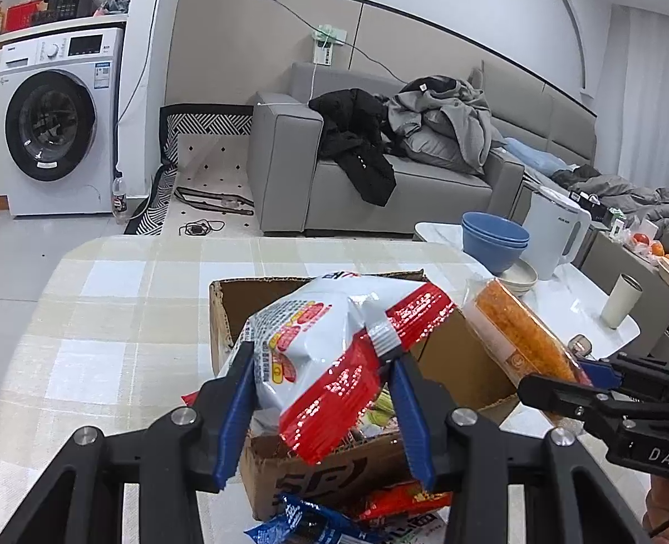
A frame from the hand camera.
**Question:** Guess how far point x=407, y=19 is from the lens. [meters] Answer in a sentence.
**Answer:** The distance from the camera to point x=407, y=19 is 2.043 m.

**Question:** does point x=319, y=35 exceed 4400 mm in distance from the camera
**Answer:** nope

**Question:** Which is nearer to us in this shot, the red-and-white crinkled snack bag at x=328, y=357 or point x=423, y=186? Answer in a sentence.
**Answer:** Out of the red-and-white crinkled snack bag at x=328, y=357 and point x=423, y=186, closest to the camera is the red-and-white crinkled snack bag at x=328, y=357.

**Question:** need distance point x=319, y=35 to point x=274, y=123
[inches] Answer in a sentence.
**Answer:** Point x=319, y=35 and point x=274, y=123 sit about 44.4 in from each other.

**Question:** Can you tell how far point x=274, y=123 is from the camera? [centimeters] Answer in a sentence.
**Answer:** In camera coordinates, point x=274, y=123 has a depth of 138.7 cm.

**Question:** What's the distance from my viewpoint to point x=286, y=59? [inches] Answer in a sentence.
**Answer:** Point x=286, y=59 lies at roughly 78.7 in from the camera.

